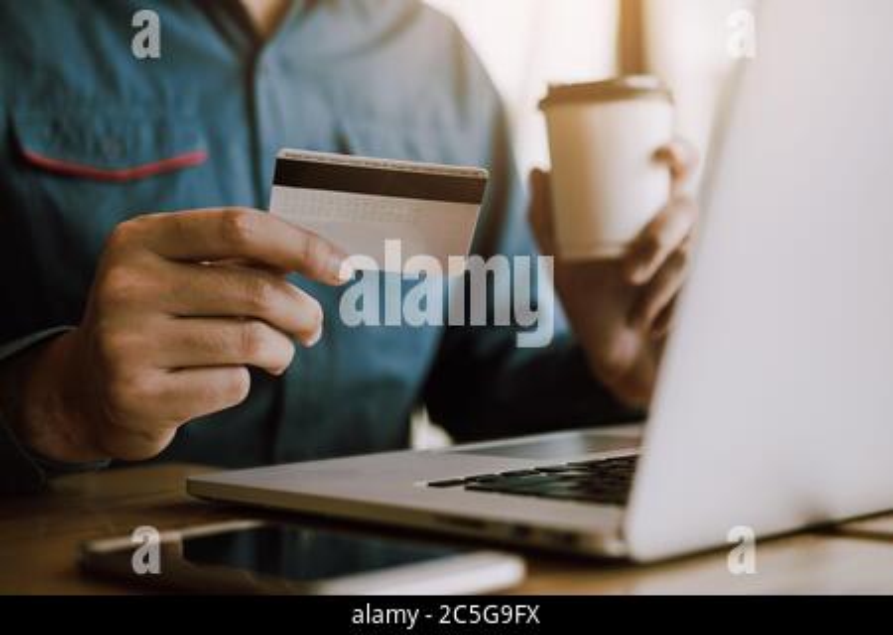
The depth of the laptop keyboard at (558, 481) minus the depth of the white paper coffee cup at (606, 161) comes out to -7.3 in.
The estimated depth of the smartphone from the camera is 24.4 in.
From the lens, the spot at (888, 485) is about 28.0 in away.
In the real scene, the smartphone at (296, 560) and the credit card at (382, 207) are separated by 7.5 in, point to point.
